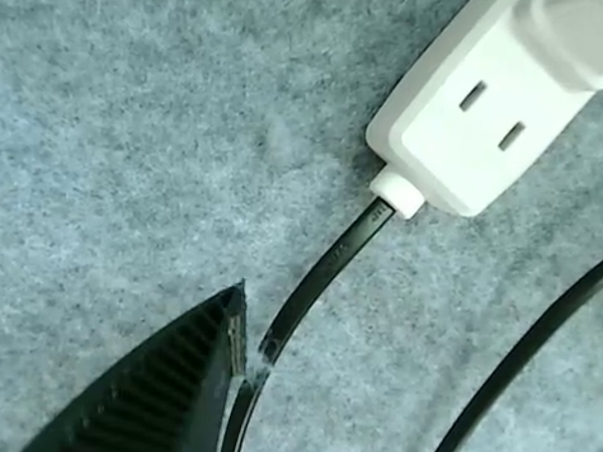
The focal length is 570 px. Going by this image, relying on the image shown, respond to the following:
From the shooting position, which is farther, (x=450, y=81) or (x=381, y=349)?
(x=381, y=349)

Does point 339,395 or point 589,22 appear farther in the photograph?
point 339,395

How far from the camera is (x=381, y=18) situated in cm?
12.8

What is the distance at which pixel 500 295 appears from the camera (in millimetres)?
148

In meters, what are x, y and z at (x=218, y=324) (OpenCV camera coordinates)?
(-0.016, 0.019, 0.111)

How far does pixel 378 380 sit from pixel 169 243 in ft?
0.21

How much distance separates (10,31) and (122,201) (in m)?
0.04

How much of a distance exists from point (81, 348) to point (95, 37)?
2.68 inches

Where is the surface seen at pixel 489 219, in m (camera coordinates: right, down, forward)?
(0.046, -0.002, 0.143)

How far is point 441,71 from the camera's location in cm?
11.3

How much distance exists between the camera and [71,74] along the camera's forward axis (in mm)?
117

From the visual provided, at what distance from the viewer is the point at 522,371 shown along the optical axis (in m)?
0.15

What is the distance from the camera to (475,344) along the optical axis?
14.9cm

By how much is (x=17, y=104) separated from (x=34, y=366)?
0.06m

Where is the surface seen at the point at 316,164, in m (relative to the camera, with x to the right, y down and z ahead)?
(0.003, -0.014, 0.132)

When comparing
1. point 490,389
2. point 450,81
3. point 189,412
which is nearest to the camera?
point 189,412

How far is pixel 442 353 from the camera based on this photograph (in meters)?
0.15

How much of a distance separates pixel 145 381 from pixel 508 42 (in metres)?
0.09

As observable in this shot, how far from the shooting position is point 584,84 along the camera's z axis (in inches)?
4.51

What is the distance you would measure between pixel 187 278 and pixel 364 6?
7.3cm

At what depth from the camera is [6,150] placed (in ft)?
0.39

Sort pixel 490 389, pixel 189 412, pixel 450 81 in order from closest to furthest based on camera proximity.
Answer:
pixel 189 412
pixel 450 81
pixel 490 389

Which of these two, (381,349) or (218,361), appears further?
(381,349)
